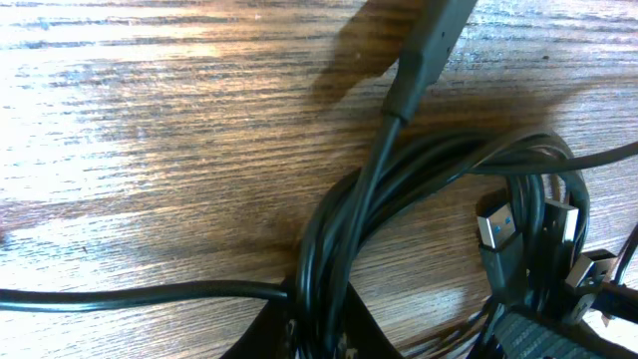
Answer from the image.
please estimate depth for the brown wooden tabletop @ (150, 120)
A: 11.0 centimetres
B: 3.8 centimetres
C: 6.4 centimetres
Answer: C
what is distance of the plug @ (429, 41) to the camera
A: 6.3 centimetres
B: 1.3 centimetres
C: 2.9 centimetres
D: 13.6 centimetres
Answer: A
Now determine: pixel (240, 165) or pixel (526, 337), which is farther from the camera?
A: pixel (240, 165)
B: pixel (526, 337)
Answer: B
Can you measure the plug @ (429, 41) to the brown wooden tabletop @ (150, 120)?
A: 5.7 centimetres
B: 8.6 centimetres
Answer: A
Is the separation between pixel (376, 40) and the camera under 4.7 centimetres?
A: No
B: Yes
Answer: A
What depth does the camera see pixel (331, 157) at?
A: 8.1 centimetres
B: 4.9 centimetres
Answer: A
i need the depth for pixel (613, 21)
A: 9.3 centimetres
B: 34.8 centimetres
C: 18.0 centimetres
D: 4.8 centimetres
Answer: A
